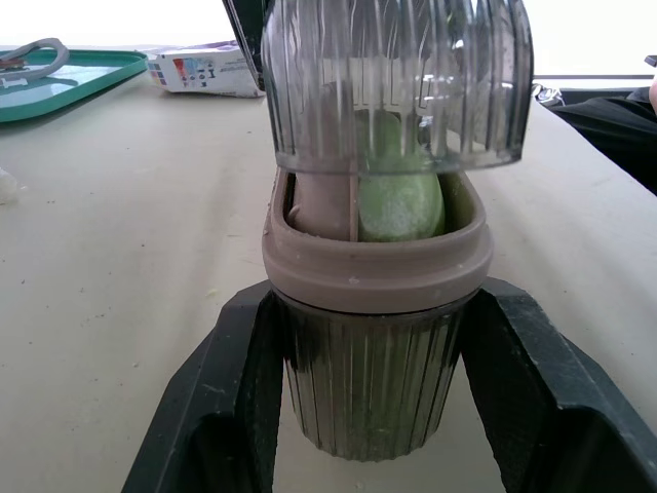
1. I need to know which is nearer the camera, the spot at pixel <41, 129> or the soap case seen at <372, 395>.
The soap case seen at <372, 395>.
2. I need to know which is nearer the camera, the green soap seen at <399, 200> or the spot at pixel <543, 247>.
The green soap seen at <399, 200>.
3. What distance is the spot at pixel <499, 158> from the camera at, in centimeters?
7.3 cm.
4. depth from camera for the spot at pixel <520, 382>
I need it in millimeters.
63 mm.
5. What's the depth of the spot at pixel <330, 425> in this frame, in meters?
0.092 m.
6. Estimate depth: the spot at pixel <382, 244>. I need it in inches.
2.5 in.
